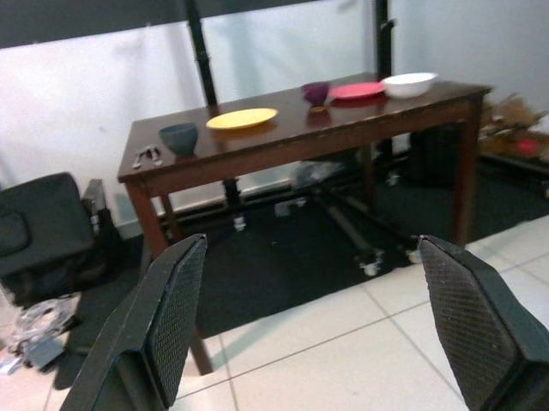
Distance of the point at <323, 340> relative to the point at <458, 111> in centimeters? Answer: about 73.5 cm
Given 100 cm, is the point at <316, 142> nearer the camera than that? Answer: yes
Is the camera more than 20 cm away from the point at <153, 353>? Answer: no
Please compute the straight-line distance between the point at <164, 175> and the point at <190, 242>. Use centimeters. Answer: about 66.4 cm
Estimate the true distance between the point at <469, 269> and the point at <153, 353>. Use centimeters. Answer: about 7.5 cm
